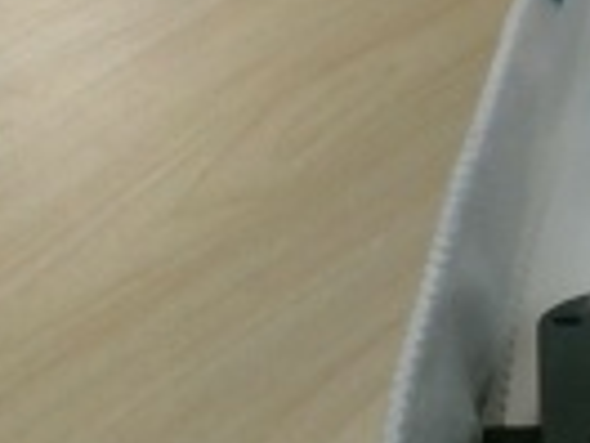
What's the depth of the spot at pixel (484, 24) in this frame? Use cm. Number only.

24.4

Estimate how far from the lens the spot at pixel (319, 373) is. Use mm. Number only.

206

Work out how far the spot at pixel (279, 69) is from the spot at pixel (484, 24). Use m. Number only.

0.052

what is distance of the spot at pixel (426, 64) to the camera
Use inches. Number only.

9.5

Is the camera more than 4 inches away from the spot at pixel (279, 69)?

Yes.

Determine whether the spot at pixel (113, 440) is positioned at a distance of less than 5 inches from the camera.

No.

